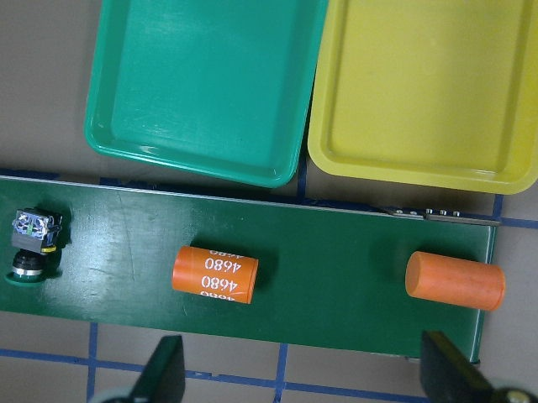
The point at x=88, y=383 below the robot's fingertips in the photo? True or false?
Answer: true
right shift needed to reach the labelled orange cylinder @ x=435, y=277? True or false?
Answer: true
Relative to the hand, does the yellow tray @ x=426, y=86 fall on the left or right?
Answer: right
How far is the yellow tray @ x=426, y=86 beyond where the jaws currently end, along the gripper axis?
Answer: 31.4 cm
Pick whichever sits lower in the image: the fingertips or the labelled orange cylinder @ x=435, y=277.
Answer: the fingertips
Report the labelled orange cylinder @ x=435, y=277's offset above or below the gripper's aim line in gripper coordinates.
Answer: down: 4.3 cm
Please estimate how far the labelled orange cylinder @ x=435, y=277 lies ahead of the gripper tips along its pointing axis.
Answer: 22.5 cm
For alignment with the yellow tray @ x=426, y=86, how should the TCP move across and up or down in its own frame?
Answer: right: 16.8 cm, up: 15.9 cm
